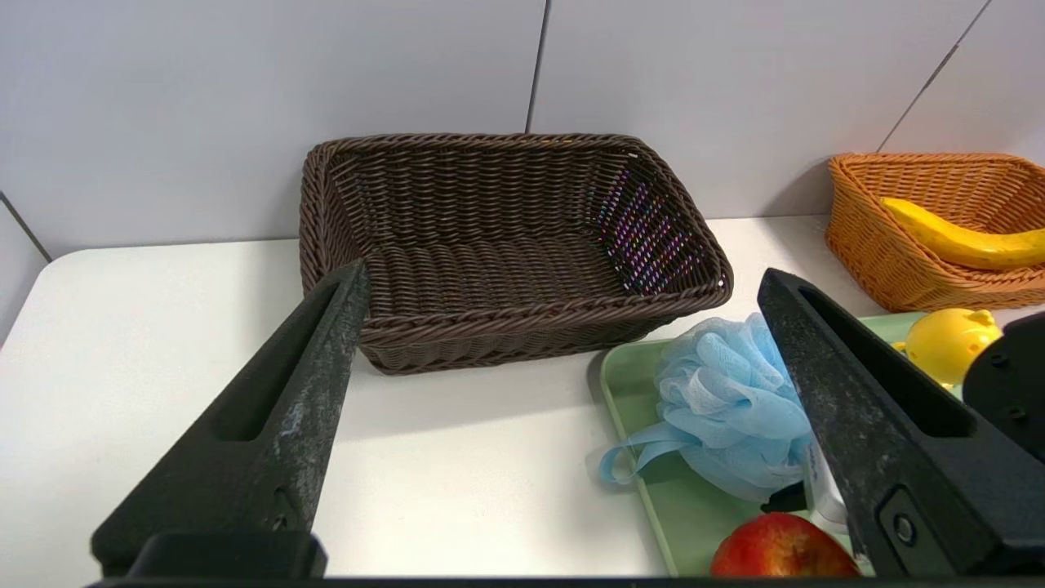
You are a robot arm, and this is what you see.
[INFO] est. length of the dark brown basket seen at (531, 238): 0.29 meters
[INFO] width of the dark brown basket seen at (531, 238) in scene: 0.19 meters
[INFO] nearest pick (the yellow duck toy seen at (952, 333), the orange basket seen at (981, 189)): The yellow duck toy
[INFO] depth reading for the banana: 0.55 meters
